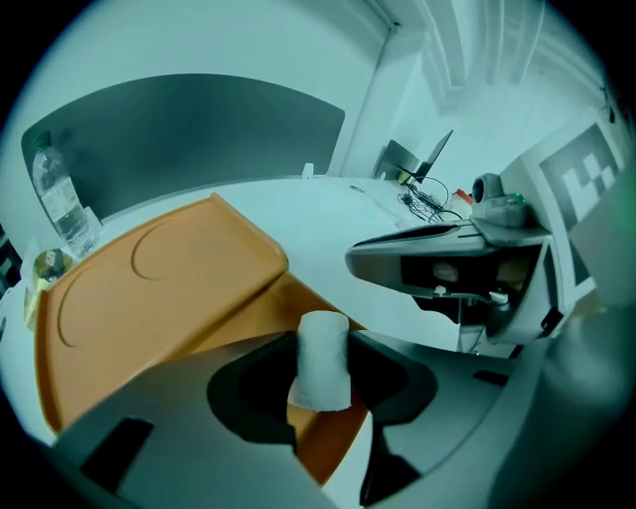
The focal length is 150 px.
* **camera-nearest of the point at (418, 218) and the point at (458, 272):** the point at (458, 272)
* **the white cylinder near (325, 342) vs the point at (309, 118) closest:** the white cylinder near (325, 342)
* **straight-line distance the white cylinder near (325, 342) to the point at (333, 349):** 0.7 cm
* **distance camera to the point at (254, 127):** 27.1 cm
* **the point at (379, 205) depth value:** 51.3 cm
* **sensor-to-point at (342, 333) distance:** 9.6 cm
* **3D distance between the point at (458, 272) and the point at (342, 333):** 8.1 cm
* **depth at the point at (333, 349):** 8.9 cm
